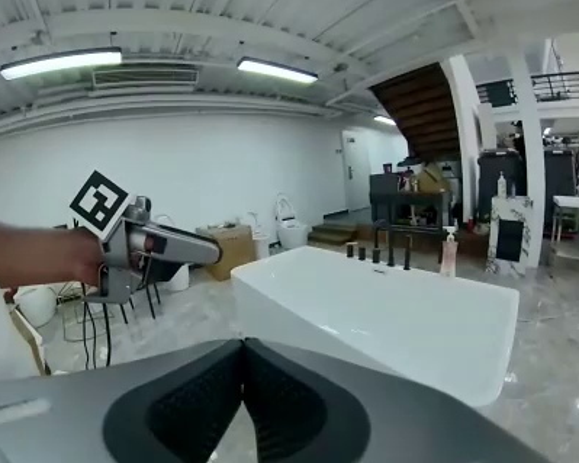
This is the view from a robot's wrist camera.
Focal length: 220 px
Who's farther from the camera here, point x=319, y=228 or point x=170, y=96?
point x=319, y=228
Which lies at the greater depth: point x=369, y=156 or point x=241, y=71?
point x=369, y=156
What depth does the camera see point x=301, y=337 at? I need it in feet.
3.0 ft
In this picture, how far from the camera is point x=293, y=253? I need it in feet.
5.8 ft
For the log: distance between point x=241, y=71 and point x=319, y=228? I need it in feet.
10.3 ft
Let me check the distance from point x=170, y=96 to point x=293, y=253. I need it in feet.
8.6 ft
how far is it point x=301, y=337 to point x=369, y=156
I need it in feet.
19.0 ft
